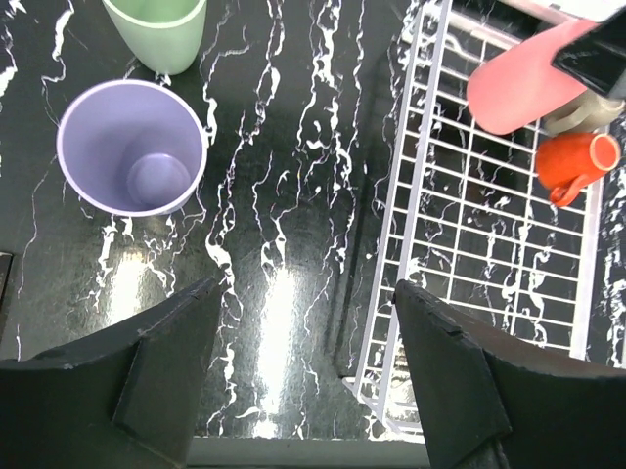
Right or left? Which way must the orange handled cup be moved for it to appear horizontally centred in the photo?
left

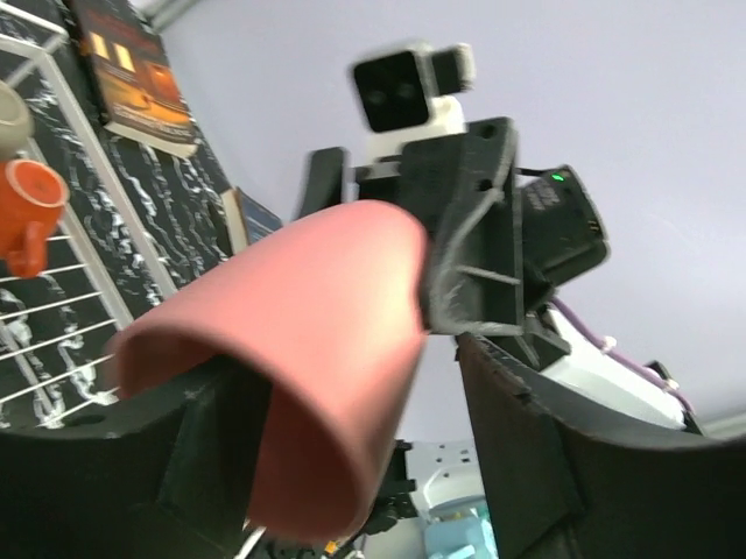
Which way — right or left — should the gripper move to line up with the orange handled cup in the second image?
left

